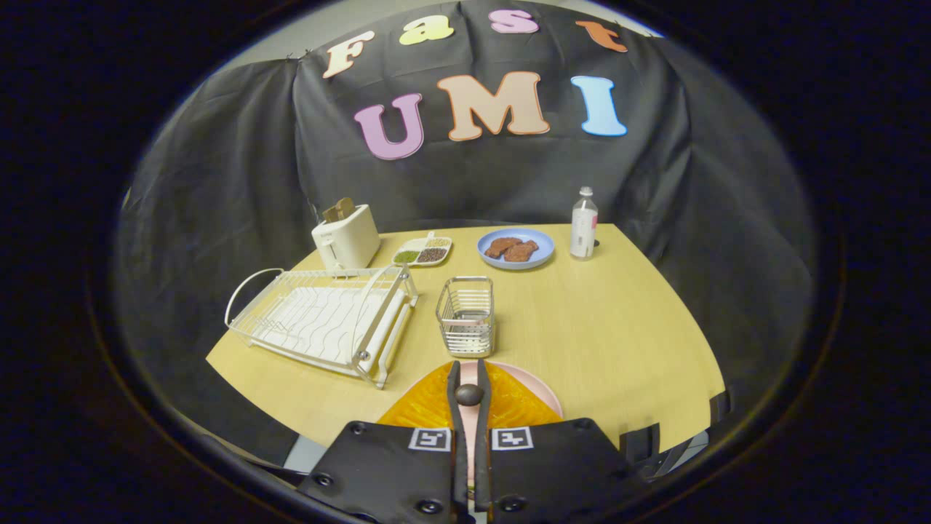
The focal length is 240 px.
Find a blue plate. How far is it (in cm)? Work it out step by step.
Position in the image: (521, 233)
Endpoints: (478, 248), (553, 248)
Apparent span = 553 - 478 = 75 px
Physical span: about 21.5 cm
Distance from the camera = focal length * physical span / apparent span = 240 * 21.5 / 75 = 68.8 cm
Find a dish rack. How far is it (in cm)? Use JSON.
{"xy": [324, 315], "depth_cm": 49.1}
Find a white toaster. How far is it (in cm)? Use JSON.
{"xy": [347, 241], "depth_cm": 59.7}
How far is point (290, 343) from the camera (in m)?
0.406
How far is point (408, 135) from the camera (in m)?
0.750
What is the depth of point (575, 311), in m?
0.444
